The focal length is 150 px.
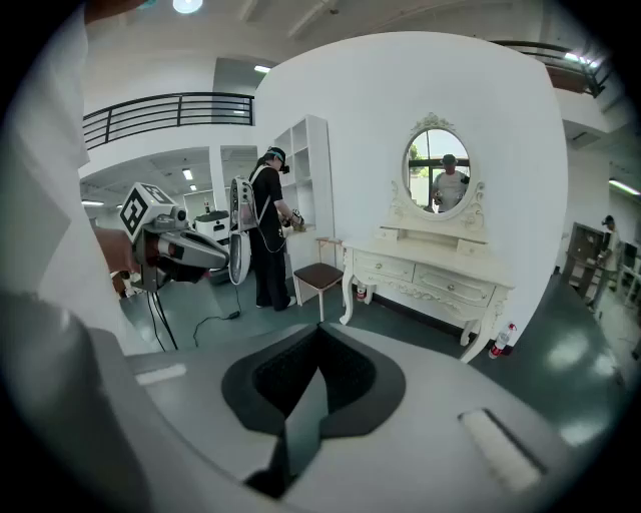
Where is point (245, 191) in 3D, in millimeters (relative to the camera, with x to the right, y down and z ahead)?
(-506, -408, 871)

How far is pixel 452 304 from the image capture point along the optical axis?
535mm

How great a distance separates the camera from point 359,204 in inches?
46.78

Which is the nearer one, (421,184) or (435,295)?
(435,295)

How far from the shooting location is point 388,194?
0.98 meters

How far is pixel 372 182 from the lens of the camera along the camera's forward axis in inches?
40.94

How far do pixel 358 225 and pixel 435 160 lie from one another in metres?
0.75

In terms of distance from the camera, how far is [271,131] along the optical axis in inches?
69.80

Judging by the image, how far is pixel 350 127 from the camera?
0.99m

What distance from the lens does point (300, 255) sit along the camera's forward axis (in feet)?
4.27

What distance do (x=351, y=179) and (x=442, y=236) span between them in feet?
2.67

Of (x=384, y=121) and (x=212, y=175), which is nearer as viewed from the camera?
(x=384, y=121)

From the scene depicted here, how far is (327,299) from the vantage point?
4.797 feet

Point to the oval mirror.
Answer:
(438, 169)

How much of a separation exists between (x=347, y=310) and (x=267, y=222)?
0.86 m

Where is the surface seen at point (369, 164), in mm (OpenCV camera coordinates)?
(338, -674, 1006)

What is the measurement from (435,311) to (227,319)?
1.83m

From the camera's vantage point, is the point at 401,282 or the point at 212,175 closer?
the point at 401,282

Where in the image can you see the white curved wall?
(401,89)
